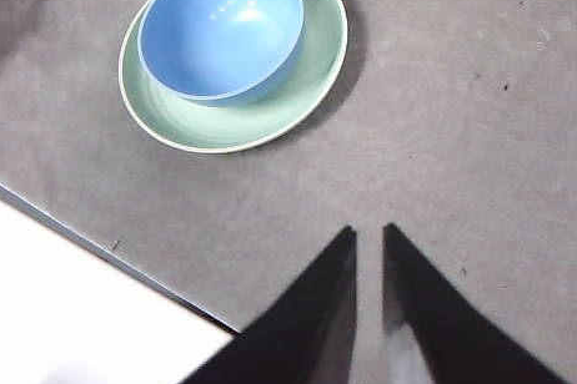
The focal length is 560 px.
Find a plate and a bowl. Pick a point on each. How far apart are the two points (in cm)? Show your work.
Plate: at (321, 50), depth ≈ 47.4 cm
Bowl: at (221, 28), depth ≈ 49.2 cm
Gap across the image ≈ 9.1 cm
Depth gap = 49.2 − 47.4 = 1.8 cm
Distance = √(gap across the image² + depth gap²) = √(9.1² + 1.8²) = 9.3 cm
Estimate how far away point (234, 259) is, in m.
0.421
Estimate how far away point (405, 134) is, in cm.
44.1
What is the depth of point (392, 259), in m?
0.104
